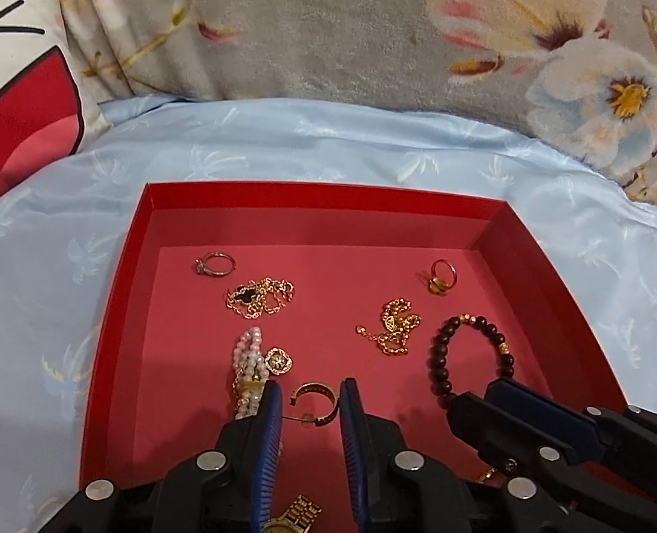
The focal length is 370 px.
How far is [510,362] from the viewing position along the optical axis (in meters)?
0.200

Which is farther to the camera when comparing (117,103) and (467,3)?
(117,103)

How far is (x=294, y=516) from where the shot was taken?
0.122m

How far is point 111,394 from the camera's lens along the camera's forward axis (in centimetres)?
12.0

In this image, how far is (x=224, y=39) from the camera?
30.8 cm

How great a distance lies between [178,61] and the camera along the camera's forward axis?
324 mm

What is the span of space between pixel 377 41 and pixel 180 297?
0.293 metres

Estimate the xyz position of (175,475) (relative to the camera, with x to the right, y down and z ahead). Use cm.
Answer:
(-3.3, 4.5, 6.7)

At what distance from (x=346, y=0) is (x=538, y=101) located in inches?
9.06

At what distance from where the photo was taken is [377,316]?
21.4 centimetres

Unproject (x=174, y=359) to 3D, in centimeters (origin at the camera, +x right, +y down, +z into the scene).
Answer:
(-7.7, 4.6, 17.1)

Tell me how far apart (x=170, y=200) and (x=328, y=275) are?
10.5 cm

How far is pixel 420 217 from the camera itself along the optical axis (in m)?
0.244

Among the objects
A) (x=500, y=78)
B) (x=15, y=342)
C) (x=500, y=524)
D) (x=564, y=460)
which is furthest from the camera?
(x=500, y=78)

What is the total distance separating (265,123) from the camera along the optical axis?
0.323 metres

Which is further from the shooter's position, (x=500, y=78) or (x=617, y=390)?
(x=500, y=78)

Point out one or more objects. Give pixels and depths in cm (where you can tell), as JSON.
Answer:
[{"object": "red tray", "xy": [309, 191], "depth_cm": 21.7}, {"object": "dark bead bracelet", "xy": [433, 361]}, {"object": "grey floral blanket", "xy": [309, 10], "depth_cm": 28.7}, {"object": "pearl bracelet", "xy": [248, 361]}, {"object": "gold chain", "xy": [394, 324]}, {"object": "gold hoop earring", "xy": [309, 389]}]

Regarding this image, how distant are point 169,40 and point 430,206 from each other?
304mm
